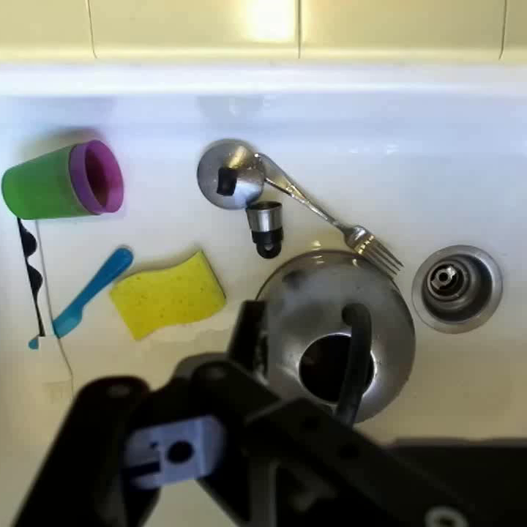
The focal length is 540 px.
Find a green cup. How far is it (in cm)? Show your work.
Position in the image: (42, 187)
Opposite edges: (57, 149), (67, 217)
Apparent size = √((67 - 57)² + (217 - 149)²) = 69 px
Real size ≈ 6.7 cm
Distance = focal length × real size / apparent size = 540 × 6.7 / 69 = 52.4 cm
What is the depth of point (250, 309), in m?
0.149
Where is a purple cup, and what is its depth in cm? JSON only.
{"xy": [92, 178], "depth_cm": 55.4}
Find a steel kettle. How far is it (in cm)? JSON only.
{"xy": [306, 292], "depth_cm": 56.2}
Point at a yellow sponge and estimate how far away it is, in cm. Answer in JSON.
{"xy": [170, 294], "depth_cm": 61.1}
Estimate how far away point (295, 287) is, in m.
0.577
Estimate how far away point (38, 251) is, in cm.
60.4
